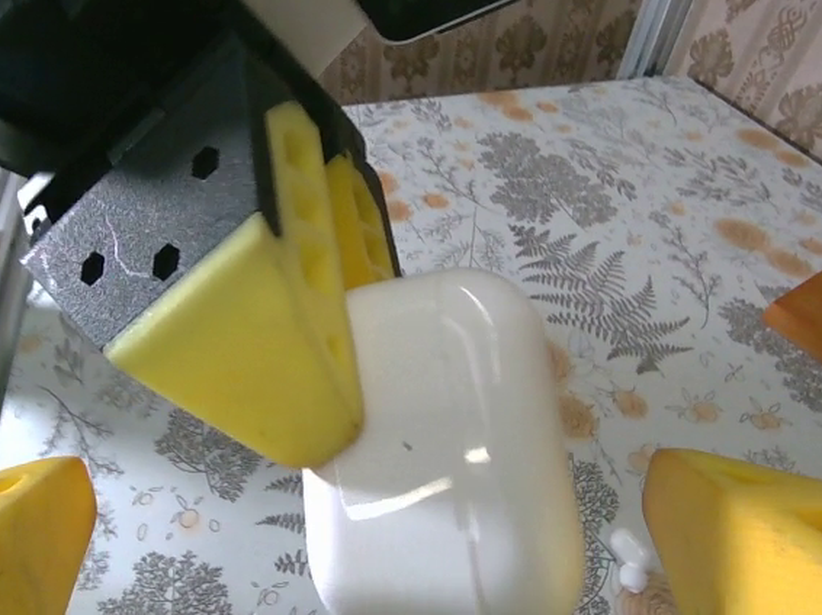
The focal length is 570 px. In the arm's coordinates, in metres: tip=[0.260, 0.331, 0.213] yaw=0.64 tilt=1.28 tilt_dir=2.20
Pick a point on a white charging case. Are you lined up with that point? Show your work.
White charging case: pixel (443, 514)
Where the gripper would land, going straight down: (370, 482)
Error right in the picture ≈ 0.011 m
Error up in the picture ≈ -0.009 m
Picture right, in the arm's axes = (cos(yaw), sin(yaw)) = (cos(0.64), sin(0.64)) = (0.802, 0.597)
Picture up, in the arm's axes = (-sin(yaw), cos(yaw)) = (-0.597, 0.802)
Move = error right * picture right + error up * picture up = 0.011 * (0.802, 0.597) + (-0.009) * (-0.597, 0.802) = (0.014, -0.001) m
New position = tip + move = (0.260, 0.331) + (0.014, -0.001) = (0.274, 0.330) m
Distance to move = sqrt(0.014^2 + (-0.001)^2) = 0.014 m
Lined up (within 0.02 m)? 0.014 < 0.02, so yes
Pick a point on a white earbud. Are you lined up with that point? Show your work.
White earbud: pixel (631, 553)
Where the gripper would land, going straight down: (370, 482)
Error right in the picture ≈ 0.135 m
Error up in the picture ≈ 0.061 m (measured parallel to the ground, though from here the point appears below the landing spot)
Picture right, in the arm's axes = (cos(yaw), sin(yaw)) = (cos(0.64), sin(0.64)) = (0.802, 0.597)
Picture up, in the arm's axes = (-sin(yaw), cos(yaw)) = (-0.597, 0.802)
Move = error right * picture right + error up * picture up = 0.135 * (0.802, 0.597) + 0.061 * (-0.597, 0.802) = (0.072, 0.130) m
New position = tip + move = (0.260, 0.331) + (0.072, 0.130) = (0.332, 0.461) m
Distance to move = sqrt(0.072^2 + 0.130^2) = 0.149 m
Lined up (within 0.02 m)? 0.149 >= 0.02, so no
